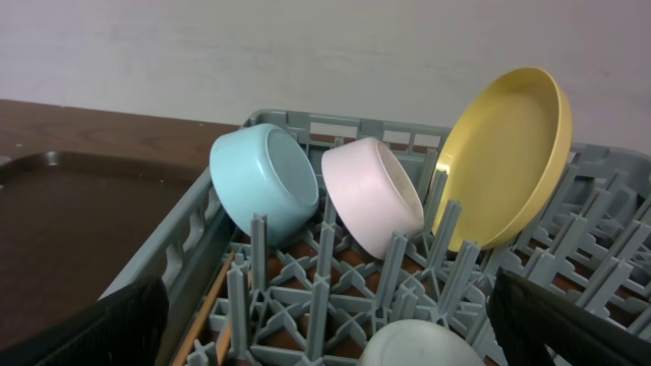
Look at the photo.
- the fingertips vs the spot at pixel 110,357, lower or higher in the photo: higher
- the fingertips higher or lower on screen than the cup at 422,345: higher
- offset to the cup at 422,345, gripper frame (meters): 0.045 to the right, then 0.058 down, then 0.033 forward
